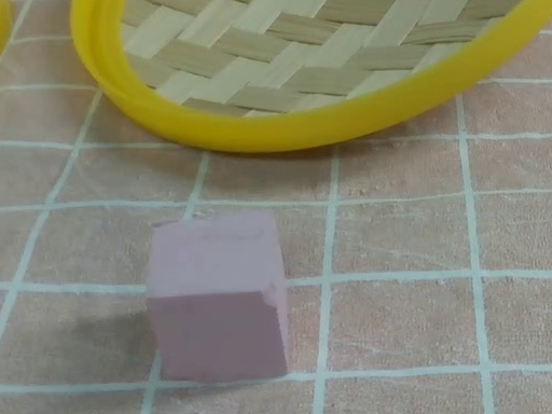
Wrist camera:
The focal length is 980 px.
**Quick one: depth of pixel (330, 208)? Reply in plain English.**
33.9cm from the camera.

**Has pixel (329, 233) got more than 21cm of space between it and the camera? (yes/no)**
Yes

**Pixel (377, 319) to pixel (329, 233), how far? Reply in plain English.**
Straight line: 4.4cm.

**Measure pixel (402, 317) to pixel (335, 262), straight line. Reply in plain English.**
About 3.4cm apart.

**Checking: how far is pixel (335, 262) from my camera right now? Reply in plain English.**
About 31.8cm from the camera.

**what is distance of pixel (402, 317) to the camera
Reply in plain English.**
Depth: 29.5cm.

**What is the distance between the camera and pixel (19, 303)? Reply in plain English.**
It's 32.1cm away.

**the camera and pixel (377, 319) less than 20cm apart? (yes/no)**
No

